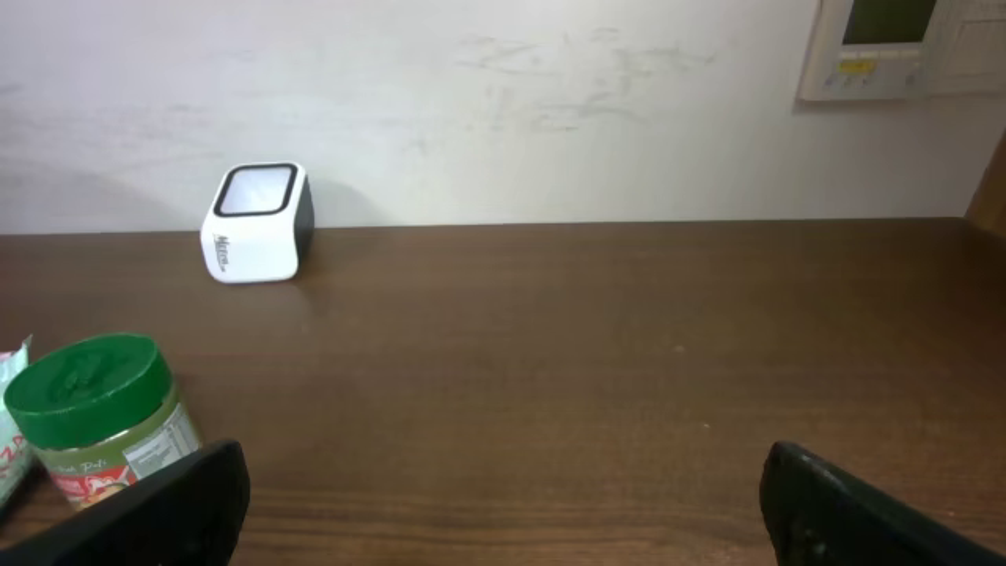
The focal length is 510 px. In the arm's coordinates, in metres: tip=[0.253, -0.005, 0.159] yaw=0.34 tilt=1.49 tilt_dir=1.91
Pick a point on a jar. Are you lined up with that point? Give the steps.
Jar: at (96, 407)
Going straight down, the gripper lands: below the picture
Error right in the picture ≈ -0.197 m
Error up in the picture ≈ 0.115 m
Picture right, in the arm's axes = (cos(yaw), sin(yaw)) = (cos(0.34), sin(0.34)) = (0.943, 0.333)
Picture up, in the arm's axes = (-sin(yaw), cos(yaw)) = (-0.333, 0.943)
Move = error right × picture right + error up × picture up = -0.197 × (0.943, 0.333) + 0.115 × (-0.333, 0.943) = (-0.224, 0.043) m
New position = tip + move = (0.253, -0.005) + (-0.224, 0.043) = (0.029, 0.038) m
Distance to move = √((-0.224)² + 0.043²) = 0.228 m
Lined up (within 0.02 m)? 0.228 ≥ 0.02, so no
